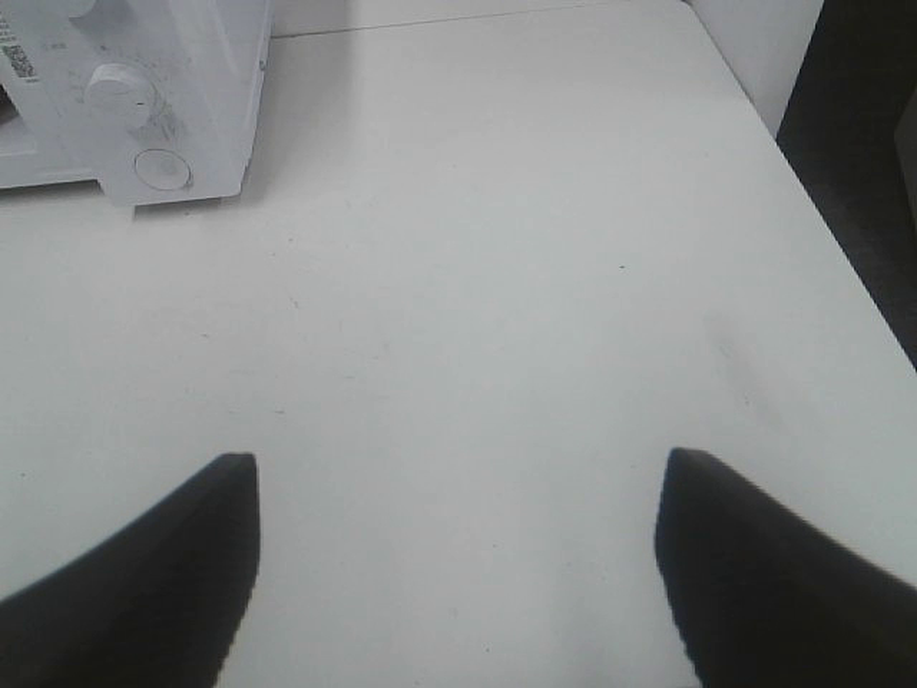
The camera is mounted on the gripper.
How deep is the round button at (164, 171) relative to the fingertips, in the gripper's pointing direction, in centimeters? 40.0 centimeters
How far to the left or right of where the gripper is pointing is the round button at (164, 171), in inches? left 7.6 inches
